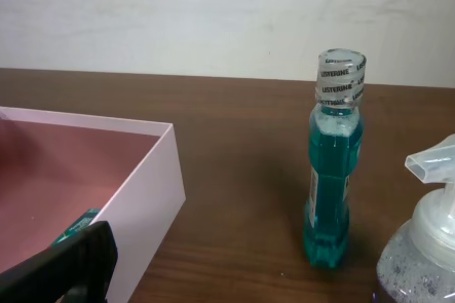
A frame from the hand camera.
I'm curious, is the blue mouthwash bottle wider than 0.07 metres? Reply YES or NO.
NO.
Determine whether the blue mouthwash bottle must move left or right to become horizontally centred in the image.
left
